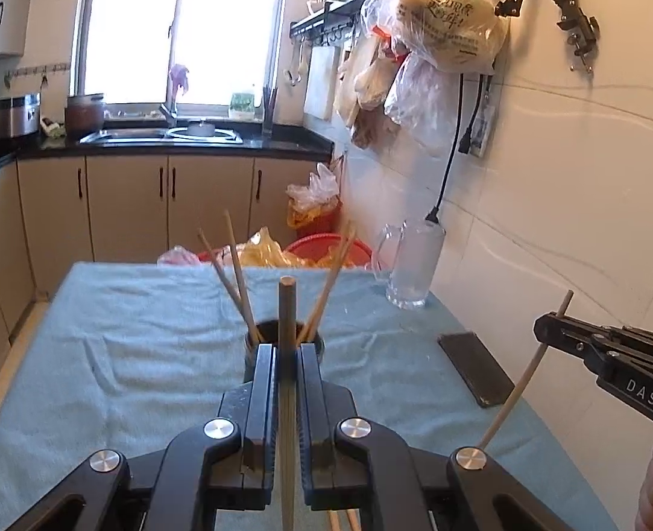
Question: depth from camera for the spot at pixel (343, 210)
Answer: It's about 58.3 in away.

Question: How far from the camera would you say the spot at pixel (50, 127) is?
Answer: Somewhere near 56.6 in.

Question: From this vantage point, how far off is the spot at pixel (454, 87)?
Answer: 30.1 in or so.

Question: Distance between the spot at pixel (166, 169) and the spot at pixel (20, 430) please
Answer: Best guess: 52.2 in.

